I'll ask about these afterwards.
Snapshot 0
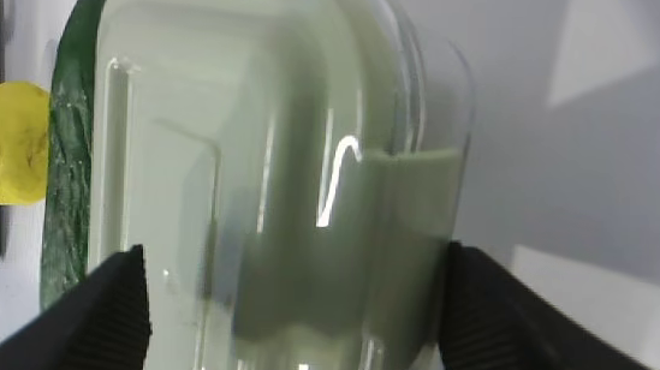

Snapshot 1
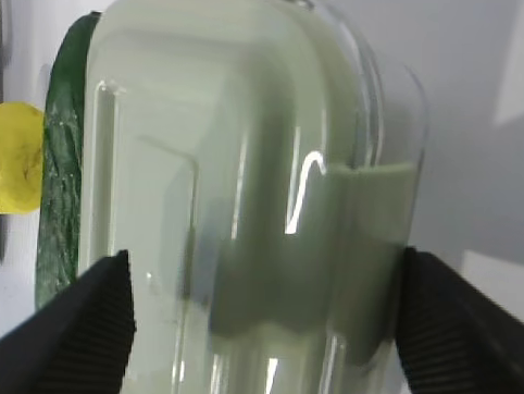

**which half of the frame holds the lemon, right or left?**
Left.

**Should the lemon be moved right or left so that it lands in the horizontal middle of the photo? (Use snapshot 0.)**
Right.

